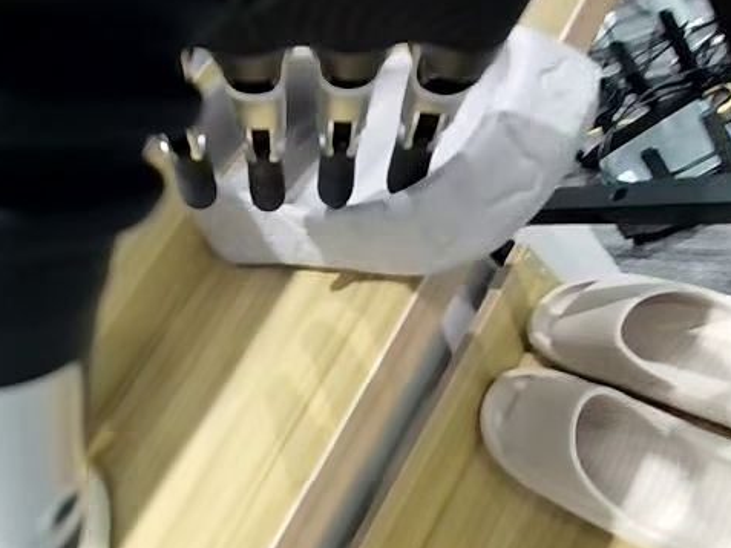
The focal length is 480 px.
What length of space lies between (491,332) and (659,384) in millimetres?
141

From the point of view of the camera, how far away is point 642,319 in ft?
1.38

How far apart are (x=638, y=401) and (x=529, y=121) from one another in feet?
1.04

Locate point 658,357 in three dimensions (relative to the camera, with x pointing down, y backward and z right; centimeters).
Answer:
(6.6, -40.8, 22.7)

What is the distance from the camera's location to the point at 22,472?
0.218 ft

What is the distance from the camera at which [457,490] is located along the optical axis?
48.6cm

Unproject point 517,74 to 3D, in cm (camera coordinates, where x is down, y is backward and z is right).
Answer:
(-5.9, -15.1, 4.4)

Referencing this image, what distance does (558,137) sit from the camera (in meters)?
0.15

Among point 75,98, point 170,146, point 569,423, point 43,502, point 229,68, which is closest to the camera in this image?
point 75,98

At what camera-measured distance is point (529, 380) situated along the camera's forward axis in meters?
0.44

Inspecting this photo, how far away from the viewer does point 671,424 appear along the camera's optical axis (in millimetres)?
378

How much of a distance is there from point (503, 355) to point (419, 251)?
0.37 metres

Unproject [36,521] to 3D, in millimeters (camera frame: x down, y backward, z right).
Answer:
(40, -72, -53)

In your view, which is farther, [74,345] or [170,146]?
[170,146]

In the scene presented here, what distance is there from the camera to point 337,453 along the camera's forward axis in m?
0.15

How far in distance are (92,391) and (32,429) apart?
25.6cm

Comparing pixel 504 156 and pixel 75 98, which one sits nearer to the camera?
pixel 75 98

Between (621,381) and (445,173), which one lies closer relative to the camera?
(445,173)

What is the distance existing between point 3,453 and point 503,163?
0.444 feet

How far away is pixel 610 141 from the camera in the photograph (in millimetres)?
889

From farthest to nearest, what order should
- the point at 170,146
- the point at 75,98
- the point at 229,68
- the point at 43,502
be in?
the point at 170,146, the point at 229,68, the point at 43,502, the point at 75,98

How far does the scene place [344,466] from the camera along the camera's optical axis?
0.15m

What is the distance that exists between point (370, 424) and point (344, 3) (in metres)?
0.12
